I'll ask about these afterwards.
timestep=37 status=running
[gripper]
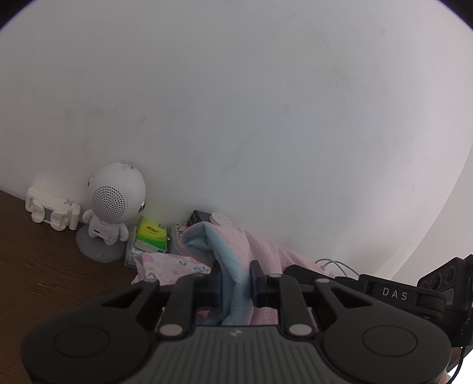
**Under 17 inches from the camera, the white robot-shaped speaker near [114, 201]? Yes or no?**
yes

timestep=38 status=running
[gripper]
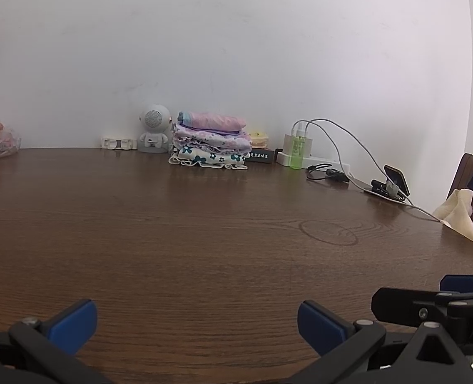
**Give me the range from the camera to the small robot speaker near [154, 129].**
31.4 inches

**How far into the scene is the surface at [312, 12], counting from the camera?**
33.6 inches

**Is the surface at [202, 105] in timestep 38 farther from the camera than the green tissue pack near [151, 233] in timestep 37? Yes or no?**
yes

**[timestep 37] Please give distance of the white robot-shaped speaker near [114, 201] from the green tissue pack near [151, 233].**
3.7 inches

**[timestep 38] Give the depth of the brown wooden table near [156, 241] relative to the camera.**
11.1 inches

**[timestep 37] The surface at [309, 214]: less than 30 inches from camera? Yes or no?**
yes

